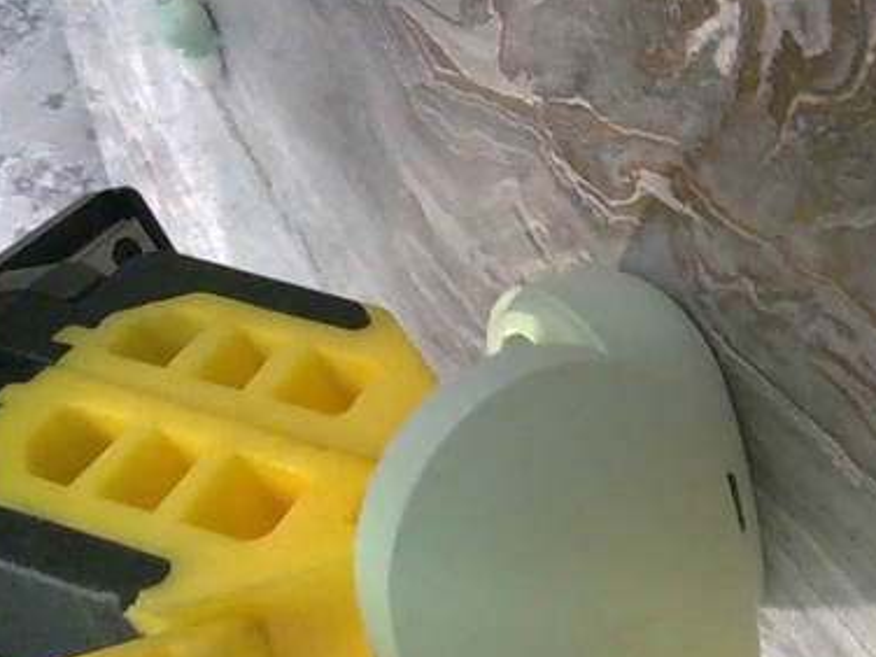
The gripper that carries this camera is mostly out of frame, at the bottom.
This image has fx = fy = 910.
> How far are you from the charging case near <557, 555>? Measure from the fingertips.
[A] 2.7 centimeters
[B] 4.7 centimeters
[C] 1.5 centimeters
C
